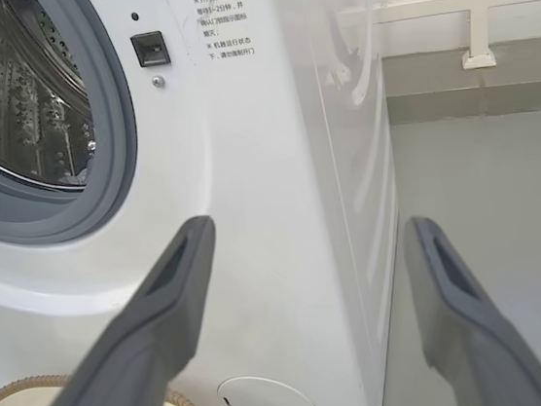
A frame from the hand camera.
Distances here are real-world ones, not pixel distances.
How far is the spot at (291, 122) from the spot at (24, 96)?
Approx. 0.507 m
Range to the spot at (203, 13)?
Approx. 0.259 m
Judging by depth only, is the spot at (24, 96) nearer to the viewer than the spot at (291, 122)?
No
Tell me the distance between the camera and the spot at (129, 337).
Approx. 0.075 m
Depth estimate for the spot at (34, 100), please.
Approx. 0.652 m
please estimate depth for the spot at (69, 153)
Approx. 0.636 m
